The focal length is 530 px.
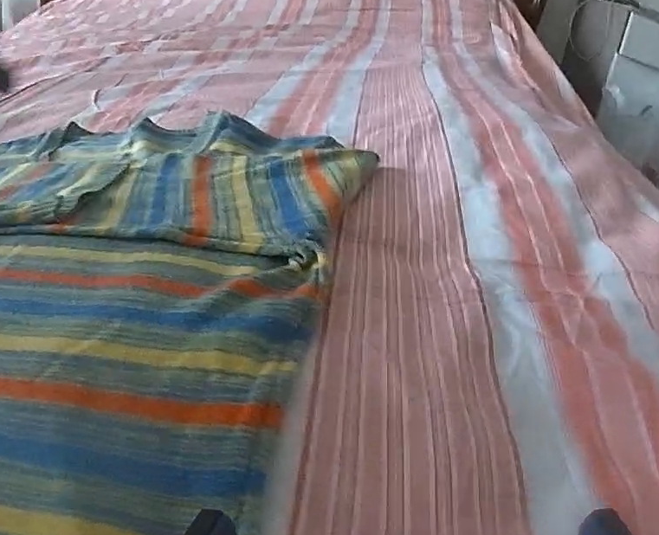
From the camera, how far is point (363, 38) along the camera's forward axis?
107.0cm

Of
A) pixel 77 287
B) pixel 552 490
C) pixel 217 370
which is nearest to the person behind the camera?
pixel 552 490

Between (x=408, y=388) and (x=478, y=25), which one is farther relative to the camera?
(x=478, y=25)

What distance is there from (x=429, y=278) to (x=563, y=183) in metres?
0.204

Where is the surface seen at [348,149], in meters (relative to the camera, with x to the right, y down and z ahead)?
(0.013, -0.091, 0.404)

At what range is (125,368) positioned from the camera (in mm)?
195

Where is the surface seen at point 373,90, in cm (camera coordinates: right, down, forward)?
(4.8, -22.0, 63.2)

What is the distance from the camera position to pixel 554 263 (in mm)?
311

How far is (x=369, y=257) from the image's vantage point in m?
0.299

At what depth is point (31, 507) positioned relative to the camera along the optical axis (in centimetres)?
13.8

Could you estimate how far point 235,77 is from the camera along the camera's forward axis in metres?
0.653

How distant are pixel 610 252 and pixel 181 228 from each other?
0.914 ft

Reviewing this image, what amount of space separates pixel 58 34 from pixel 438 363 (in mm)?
1251

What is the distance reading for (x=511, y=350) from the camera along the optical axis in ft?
0.783

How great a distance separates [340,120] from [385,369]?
0.341 meters

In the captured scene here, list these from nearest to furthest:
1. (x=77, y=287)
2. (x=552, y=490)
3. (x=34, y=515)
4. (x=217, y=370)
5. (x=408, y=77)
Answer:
1. (x=34, y=515)
2. (x=552, y=490)
3. (x=217, y=370)
4. (x=77, y=287)
5. (x=408, y=77)

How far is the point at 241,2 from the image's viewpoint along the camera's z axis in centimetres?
131.5

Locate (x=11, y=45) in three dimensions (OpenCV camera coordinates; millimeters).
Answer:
(-723, -537, 982)

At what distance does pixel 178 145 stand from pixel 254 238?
0.175 metres

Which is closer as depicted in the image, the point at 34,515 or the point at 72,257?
the point at 34,515

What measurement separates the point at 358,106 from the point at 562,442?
0.443 meters

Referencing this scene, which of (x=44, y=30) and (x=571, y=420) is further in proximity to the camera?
(x=44, y=30)

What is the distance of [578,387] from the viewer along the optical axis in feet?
0.710
